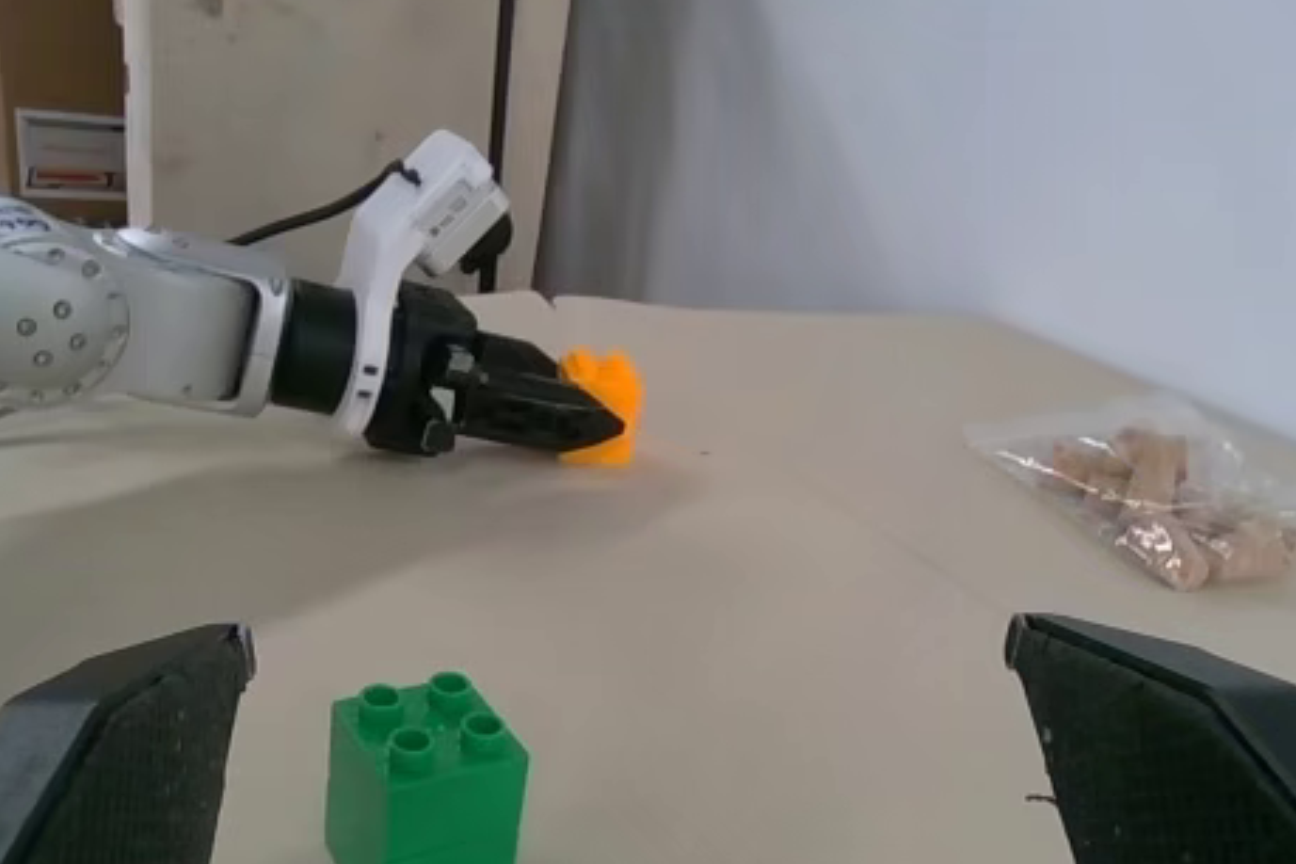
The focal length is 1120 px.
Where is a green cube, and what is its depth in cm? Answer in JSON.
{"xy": [427, 769], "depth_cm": 22.2}
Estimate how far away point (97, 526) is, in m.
0.374
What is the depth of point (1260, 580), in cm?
48.1
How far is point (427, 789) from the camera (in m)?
0.222
